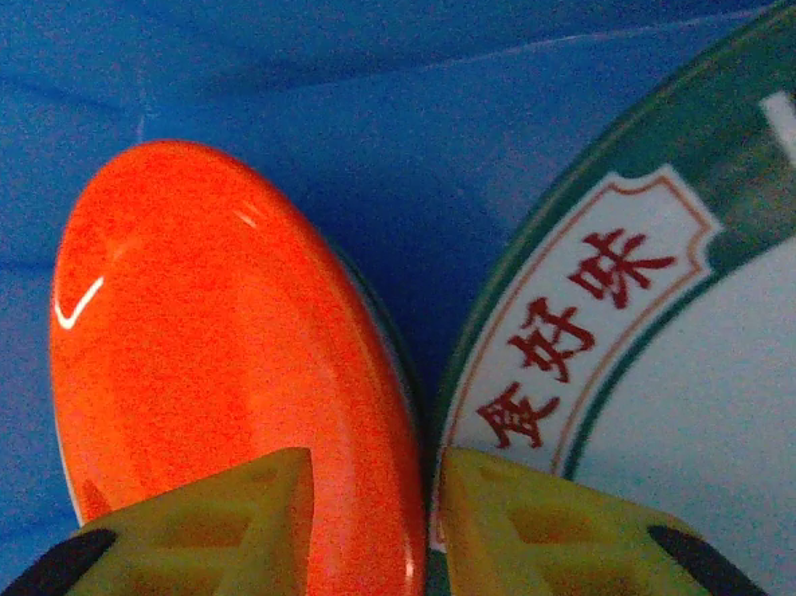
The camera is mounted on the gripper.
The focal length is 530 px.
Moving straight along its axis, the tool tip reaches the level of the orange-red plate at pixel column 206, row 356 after 59 mm.
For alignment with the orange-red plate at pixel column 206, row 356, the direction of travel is left.
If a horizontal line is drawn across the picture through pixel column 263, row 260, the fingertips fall below it.
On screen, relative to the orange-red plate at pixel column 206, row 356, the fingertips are lower.
